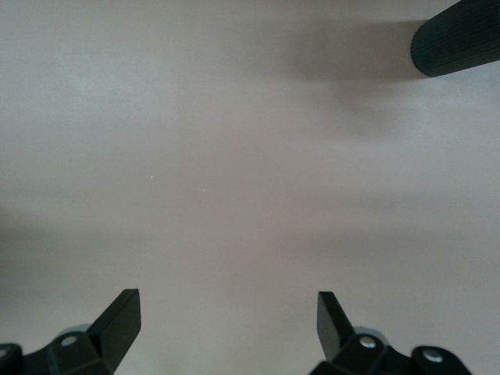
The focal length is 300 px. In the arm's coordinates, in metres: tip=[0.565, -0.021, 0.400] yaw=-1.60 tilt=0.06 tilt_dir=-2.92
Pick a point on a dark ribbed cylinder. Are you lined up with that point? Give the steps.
Dark ribbed cylinder: pixel (458, 39)
Going straight down, the gripper lands at: (240, 183)
Gap right in the picture ≈ 0.294 m
Gap up in the picture ≈ 0.212 m
Picture right, in the arm's axes = (cos(yaw), sin(yaw)) = (cos(-1.60), sin(-1.60)) = (-0.029, -1.000)
Picture up, in the arm's axes = (-sin(yaw), cos(yaw)) = (1.000, -0.029)
Move = gap right × picture right + gap up × picture up = 0.294 × (-0.029, -1.000) + 0.212 × (1.000, -0.029) = (0.203, -0.300) m
New position = tip + move = (0.565, -0.021) + (0.203, -0.300) = (0.768, -0.321) m
Length of the move = √(0.203² + (-0.300)²) = 0.362 m
Lined up (within 0.02 m)? 0.362 ≥ 0.02, so no
